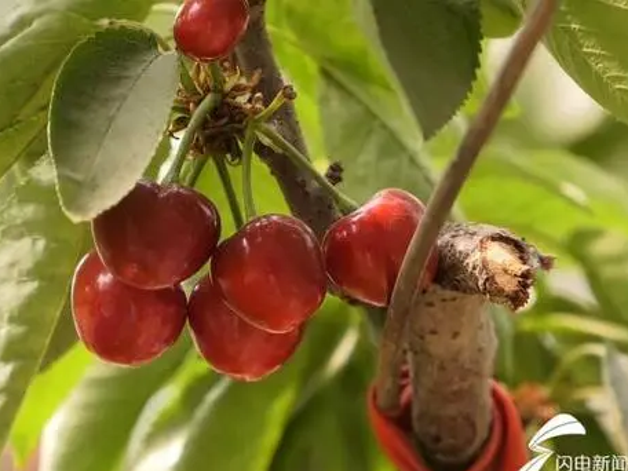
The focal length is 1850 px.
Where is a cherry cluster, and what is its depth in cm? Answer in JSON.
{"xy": [234, 281], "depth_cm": 36.3}
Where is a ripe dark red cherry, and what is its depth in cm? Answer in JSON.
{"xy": [157, 234], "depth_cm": 35.4}
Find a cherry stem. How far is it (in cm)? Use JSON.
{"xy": [307, 168], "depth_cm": 39.5}
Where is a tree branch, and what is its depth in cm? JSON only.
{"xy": [463, 339], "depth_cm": 40.4}
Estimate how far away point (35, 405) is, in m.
0.523
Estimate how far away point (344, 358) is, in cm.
50.9
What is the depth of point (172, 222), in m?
0.358
